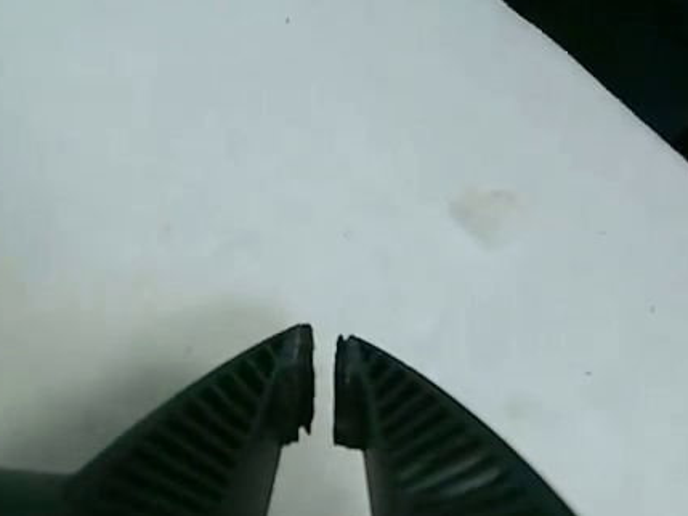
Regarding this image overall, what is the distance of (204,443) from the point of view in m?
0.101

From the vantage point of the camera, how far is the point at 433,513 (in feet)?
0.296

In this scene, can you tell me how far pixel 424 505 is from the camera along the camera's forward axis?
0.300ft

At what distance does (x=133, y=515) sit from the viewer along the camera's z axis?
89 mm

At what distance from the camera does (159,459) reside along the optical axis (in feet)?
0.316

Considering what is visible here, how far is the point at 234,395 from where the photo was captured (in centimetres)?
11.4

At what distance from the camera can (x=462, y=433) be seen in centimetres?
10.4

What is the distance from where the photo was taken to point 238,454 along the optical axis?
10.0cm
